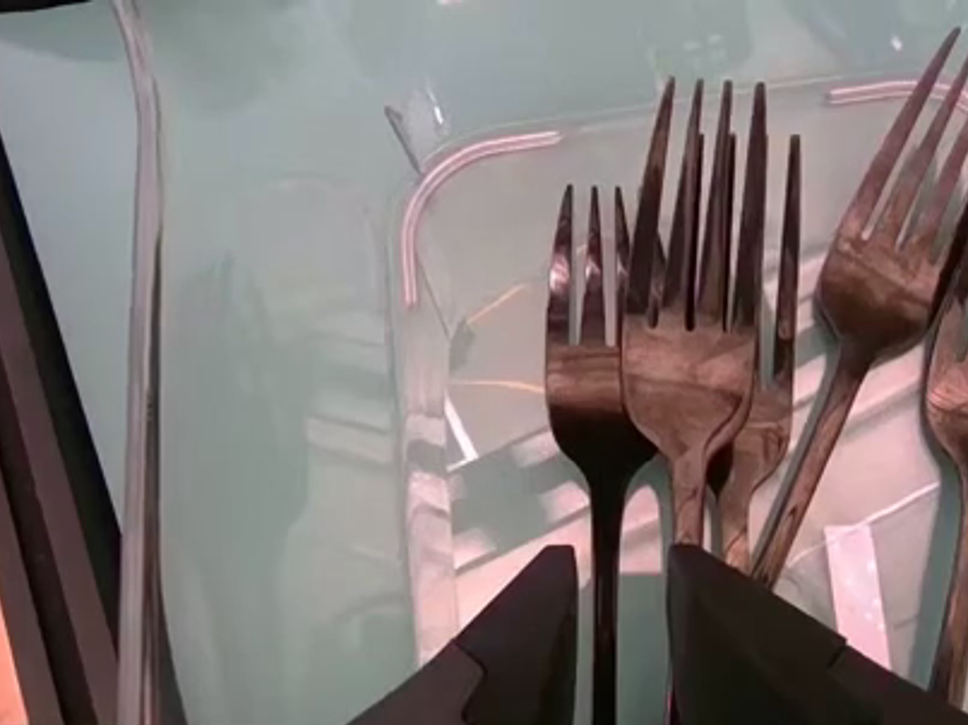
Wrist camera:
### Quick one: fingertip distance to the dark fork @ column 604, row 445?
4.4 centimeters

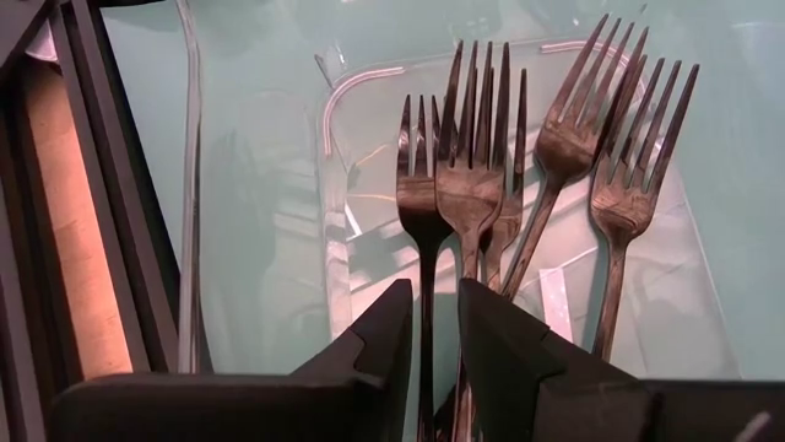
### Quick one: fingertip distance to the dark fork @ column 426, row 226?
4.5 centimeters

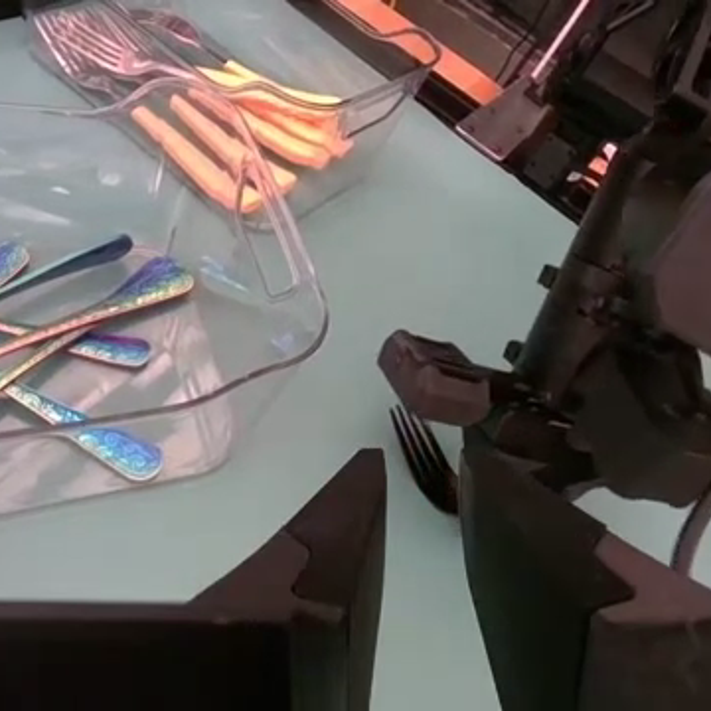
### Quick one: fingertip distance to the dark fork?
25.2 centimeters

